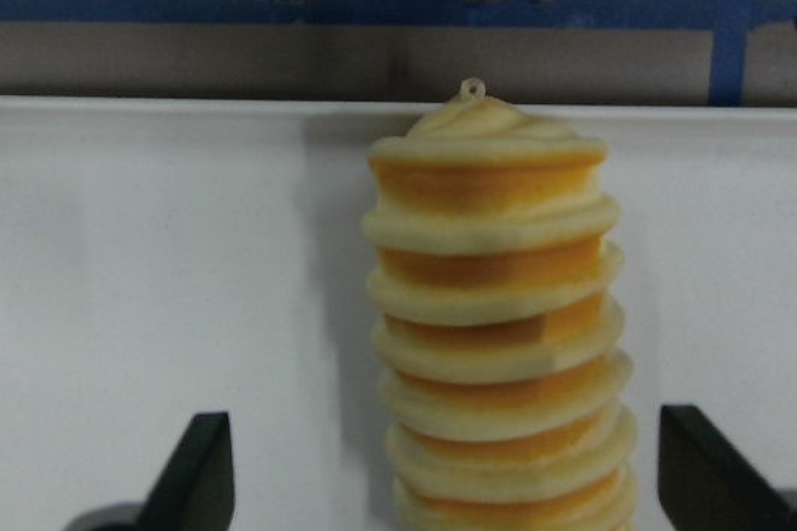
How far sideways must you move the gripper to be aligned with the bread located at (496, 322)? Use cm. Right 1.3 cm.
Homework: in the wrist camera image, how far above or below the gripper axis is the bread located at (496, 322)? Use cm. Up 2.3 cm.
